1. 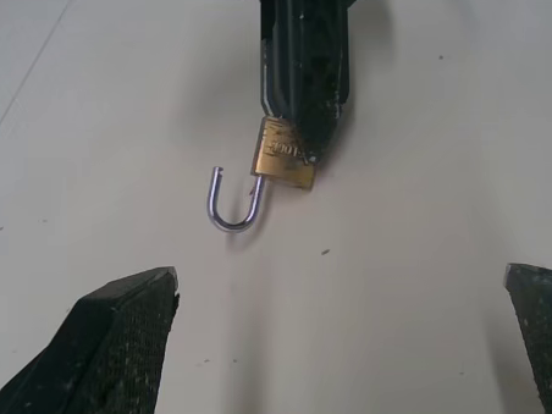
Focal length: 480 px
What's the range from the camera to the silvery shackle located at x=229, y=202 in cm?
About 19.4 centimeters.
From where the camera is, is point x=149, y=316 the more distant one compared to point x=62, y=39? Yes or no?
No.
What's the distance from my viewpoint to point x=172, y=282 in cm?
About 10.3 centimeters.
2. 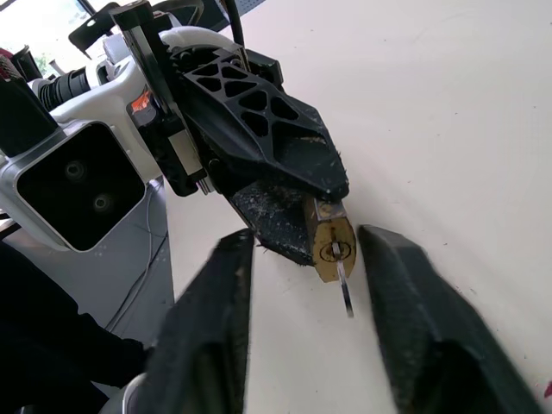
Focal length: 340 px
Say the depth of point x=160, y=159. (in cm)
About 13.6 centimeters.
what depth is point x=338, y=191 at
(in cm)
About 7.5 centimeters.
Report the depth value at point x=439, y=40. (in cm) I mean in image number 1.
About 19.4 centimeters.
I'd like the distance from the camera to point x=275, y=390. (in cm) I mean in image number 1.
About 14.3 centimeters.
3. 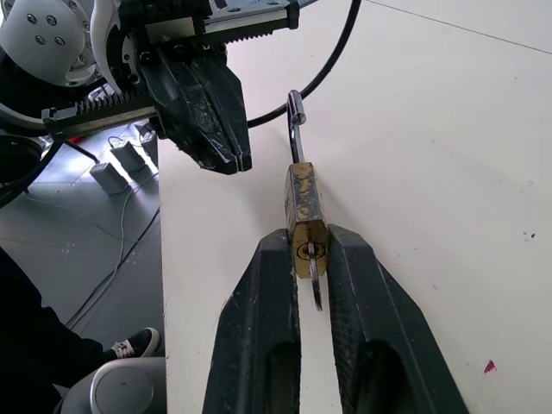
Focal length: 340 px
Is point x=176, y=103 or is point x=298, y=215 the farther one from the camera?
Point x=176, y=103.
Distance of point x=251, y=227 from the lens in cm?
About 25.9 centimeters.
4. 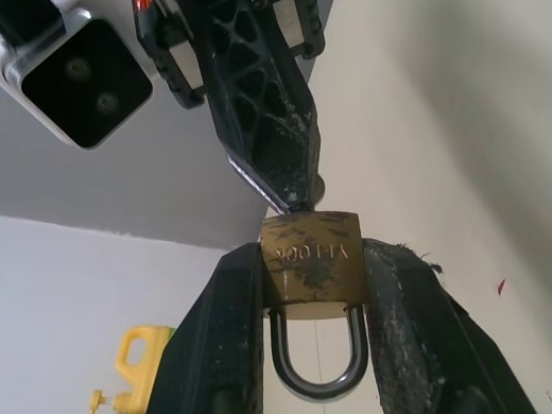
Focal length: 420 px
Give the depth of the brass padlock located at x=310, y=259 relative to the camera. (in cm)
About 9.2 centimeters.
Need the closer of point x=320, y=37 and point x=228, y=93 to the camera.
Point x=228, y=93.
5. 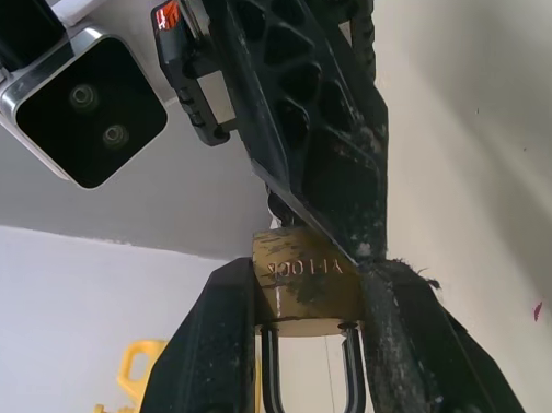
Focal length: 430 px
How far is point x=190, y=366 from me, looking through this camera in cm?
About 6.2 centimeters.
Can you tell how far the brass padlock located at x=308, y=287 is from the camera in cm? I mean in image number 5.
About 8.6 centimeters.
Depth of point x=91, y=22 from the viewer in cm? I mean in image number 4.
About 14.4 centimeters.
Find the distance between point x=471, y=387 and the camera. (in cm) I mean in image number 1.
About 11.8 centimeters.
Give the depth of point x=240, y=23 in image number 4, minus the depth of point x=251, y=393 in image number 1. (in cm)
-3.1 centimeters.
